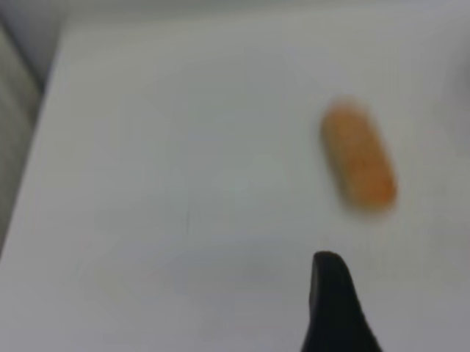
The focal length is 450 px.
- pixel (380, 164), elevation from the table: 0.04m
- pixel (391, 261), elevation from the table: 0.00m
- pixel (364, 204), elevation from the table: 0.03m
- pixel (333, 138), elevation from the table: 0.03m
